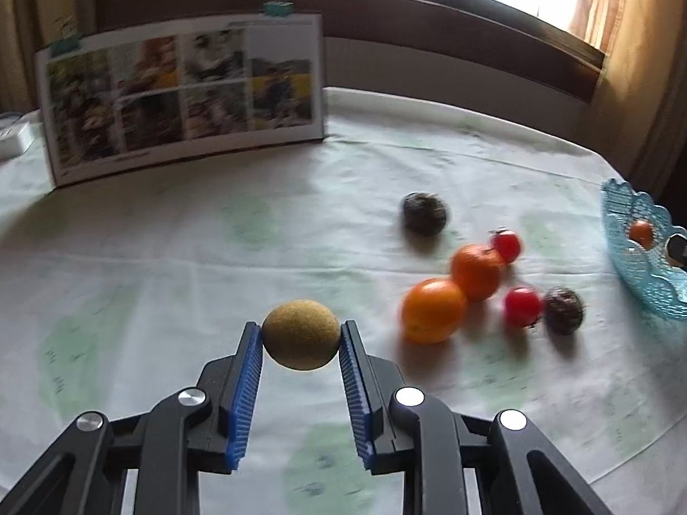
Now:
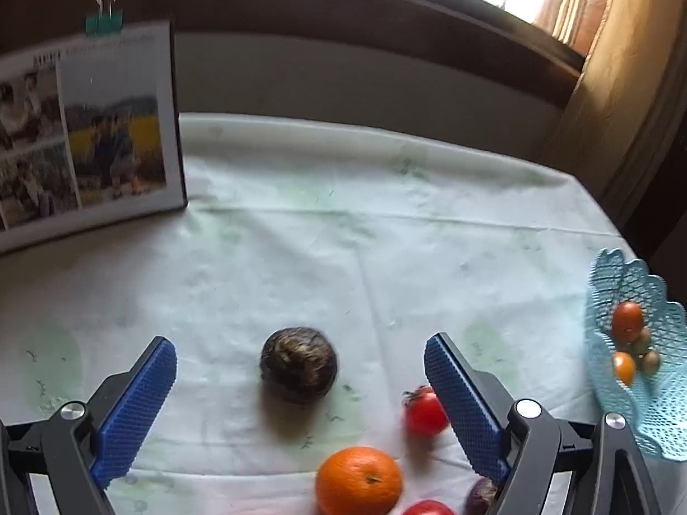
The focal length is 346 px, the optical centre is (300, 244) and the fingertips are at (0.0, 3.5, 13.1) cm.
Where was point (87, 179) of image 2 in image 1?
[259, 110]
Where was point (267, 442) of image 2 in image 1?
[411, 256]
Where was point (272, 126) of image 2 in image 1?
[374, 96]
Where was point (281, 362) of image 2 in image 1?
[416, 205]
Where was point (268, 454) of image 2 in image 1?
[413, 262]
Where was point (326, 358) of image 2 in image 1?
[442, 205]
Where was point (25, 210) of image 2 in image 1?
[207, 127]
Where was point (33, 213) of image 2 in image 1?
[213, 130]
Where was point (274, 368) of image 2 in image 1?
[413, 208]
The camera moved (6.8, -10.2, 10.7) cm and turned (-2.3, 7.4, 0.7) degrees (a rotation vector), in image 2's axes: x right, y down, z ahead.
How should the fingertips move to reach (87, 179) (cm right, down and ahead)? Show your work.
Match in image 1: (259, 110)
Lens distortion: too large to triangulate
Depth by eye ≈ 20.9 cm
Right of the camera ≈ -15.2 cm
Down from the camera ≈ -4.7 cm
From the fingertips = (right, down, depth) - fingertips = (-15.2, -4.7, 20.9) - (0.0, 3.5, 13.1) = (-15.2, -8.2, 7.8) cm
Between the fingers? no
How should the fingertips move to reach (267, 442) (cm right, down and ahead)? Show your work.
Match in image 1: (411, 256)
Lens distortion: too large to triangulate
Depth by eye ≈ 15.2 cm
Right of the camera ≈ -1.6 cm
Down from the camera ≈ 9.9 cm
From the fingertips = (right, down, depth) - fingertips = (-1.6, 9.9, 15.2) - (0.0, 3.5, 13.1) = (-1.6, 6.4, 2.1) cm
Between the fingers? no
